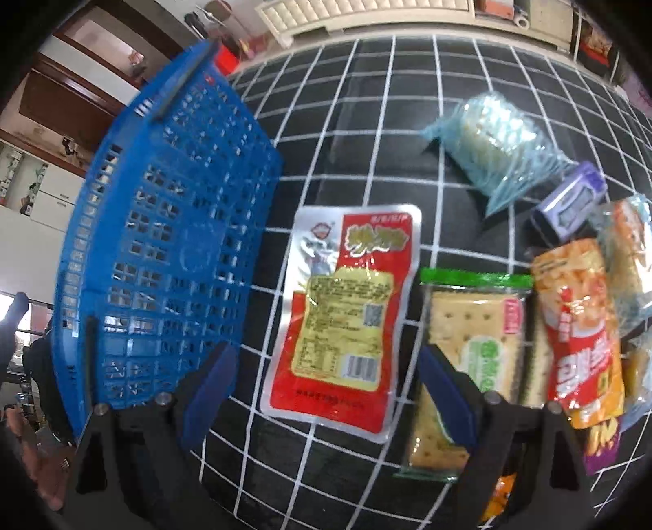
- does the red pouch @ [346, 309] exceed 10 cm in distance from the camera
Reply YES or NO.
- YES
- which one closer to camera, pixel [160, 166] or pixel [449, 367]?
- pixel [449, 367]
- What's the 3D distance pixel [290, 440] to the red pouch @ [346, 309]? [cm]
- 10.1 cm
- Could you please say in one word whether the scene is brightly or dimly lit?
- Brightly
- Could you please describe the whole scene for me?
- A blue perforated basket stands on the left of a black surface with a white grid of lines. To its right are a red pouch with a yellow label, a clear pack of crackers, an orange and red snack bag and other packaged items. Two dark gripper fingers reach in from the bottom of the view.
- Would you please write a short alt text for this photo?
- A blue plastic basket and several packaged foods sit on a black tiled surface, with dark gripper fingers in the foreground.
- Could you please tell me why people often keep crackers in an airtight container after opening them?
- It keeps moisture in the air from making the crackers soft and stale.
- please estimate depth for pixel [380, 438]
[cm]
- 12.2 cm
